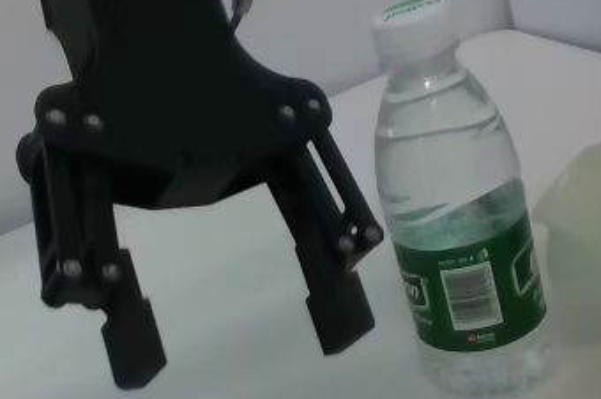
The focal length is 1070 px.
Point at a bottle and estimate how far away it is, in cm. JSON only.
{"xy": [458, 218], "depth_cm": 44.5}
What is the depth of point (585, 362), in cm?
49.2
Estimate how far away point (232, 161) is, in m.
0.334
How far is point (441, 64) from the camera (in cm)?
43.0
